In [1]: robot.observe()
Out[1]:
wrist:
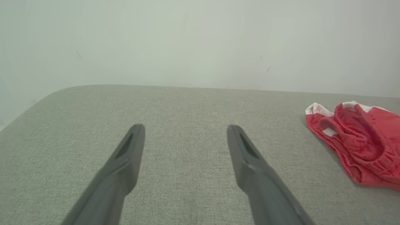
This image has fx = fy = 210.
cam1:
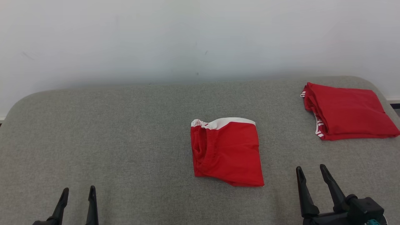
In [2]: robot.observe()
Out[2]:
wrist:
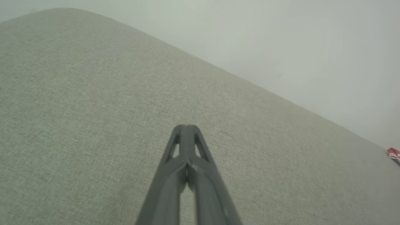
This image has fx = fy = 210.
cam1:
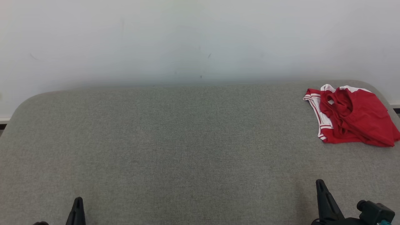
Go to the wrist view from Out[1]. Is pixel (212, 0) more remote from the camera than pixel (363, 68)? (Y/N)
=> N
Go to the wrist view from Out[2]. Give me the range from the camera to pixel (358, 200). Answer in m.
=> 0.301 meters
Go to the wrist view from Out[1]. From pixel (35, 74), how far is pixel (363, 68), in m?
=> 1.083 meters
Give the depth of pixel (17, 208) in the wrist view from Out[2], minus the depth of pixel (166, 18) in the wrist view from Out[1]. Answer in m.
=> -0.469 meters
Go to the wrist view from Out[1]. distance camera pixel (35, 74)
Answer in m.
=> 0.624 meters
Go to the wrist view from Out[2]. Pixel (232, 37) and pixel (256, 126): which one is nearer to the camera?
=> pixel (256, 126)
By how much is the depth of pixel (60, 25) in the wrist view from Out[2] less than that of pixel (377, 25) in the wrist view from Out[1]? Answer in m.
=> 0.323 meters
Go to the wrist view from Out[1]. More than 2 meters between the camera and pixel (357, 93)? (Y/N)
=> N
